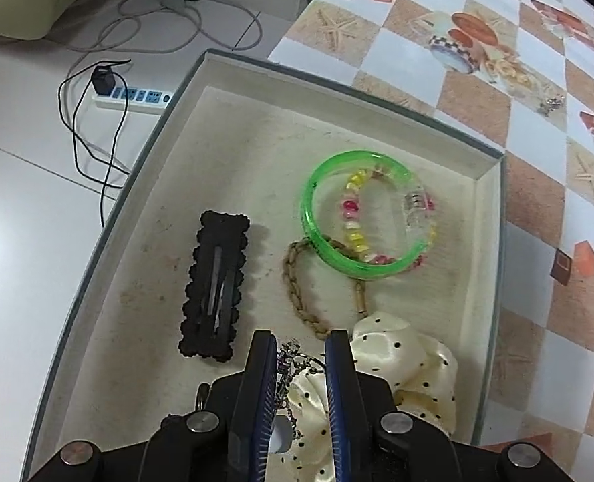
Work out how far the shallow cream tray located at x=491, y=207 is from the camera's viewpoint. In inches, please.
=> 9.7 in.
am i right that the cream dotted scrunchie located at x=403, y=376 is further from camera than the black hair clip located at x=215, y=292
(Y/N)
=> N.
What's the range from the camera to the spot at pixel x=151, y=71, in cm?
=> 93.1 cm.
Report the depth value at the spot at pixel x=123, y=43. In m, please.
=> 0.948 m.
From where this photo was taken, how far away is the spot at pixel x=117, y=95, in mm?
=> 861 mm.
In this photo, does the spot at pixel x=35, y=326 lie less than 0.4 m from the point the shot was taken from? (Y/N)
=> N.
